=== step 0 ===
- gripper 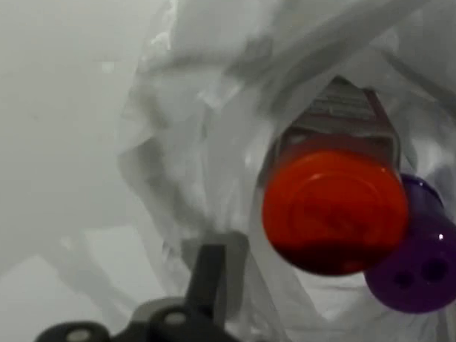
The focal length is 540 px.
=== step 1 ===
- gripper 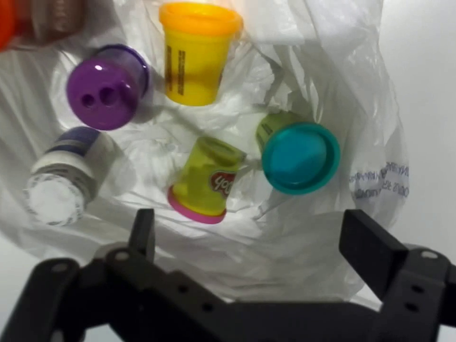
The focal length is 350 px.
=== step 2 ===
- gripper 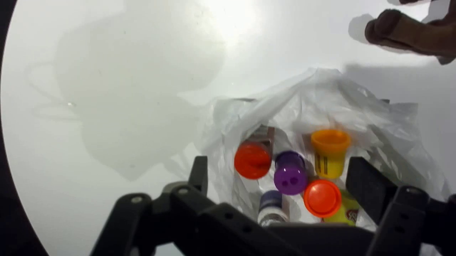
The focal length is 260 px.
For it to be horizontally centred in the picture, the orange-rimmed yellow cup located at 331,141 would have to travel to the left.
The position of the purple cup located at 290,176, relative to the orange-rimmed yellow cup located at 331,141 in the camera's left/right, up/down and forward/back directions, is 6 centimeters left, 5 centimeters down and 0 centimeters back.
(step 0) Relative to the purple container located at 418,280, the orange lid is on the left in the image.
